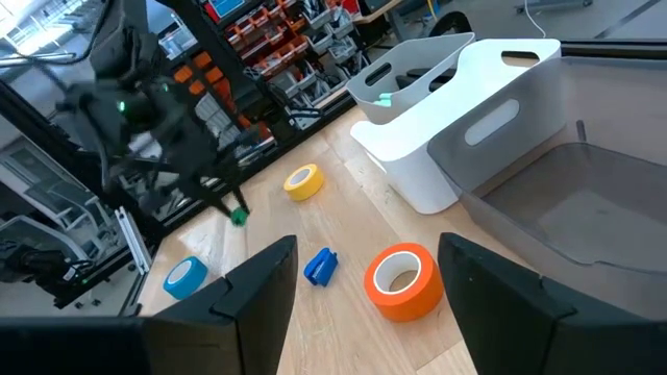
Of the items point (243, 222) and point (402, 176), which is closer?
point (402, 176)

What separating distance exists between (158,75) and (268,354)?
44.0 cm

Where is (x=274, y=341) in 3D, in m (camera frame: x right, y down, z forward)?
(-0.014, 0.036, 0.079)

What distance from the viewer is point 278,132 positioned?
2.356 feet

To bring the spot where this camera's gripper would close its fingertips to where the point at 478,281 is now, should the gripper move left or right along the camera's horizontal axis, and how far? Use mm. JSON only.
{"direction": "right", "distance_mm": 24}

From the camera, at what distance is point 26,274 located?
2.280ft

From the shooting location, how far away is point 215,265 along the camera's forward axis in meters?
0.517

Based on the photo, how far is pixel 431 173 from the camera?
12.38 inches

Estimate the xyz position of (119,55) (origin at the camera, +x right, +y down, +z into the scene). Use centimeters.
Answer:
(-25.2, -15.7, 39.1)

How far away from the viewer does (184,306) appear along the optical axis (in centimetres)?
6.1

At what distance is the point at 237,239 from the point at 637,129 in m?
0.505

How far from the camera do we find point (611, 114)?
0.955ft

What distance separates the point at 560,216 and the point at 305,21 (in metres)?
2.208

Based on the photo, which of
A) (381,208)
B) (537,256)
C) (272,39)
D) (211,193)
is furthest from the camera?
(272,39)

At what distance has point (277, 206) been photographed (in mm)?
555

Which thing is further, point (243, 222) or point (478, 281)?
point (243, 222)

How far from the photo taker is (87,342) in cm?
3.5

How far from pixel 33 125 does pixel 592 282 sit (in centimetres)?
80.4

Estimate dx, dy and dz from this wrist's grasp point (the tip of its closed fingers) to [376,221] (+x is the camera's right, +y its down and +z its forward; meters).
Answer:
(0.037, 0.018, 0.275)

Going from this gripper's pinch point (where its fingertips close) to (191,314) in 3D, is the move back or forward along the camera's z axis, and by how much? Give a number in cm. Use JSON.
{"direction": "back", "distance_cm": 5.1}

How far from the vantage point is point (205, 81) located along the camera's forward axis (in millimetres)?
2626

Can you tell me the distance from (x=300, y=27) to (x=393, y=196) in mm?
2074

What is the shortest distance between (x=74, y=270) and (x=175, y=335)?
94.0cm

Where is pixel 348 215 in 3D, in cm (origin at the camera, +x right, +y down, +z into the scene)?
(1.8, 3.2, 42.5)

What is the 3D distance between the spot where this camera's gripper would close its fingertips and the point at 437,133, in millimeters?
213

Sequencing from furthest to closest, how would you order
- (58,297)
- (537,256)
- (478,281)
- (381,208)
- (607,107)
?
(58,297) > (381,208) > (607,107) > (537,256) > (478,281)
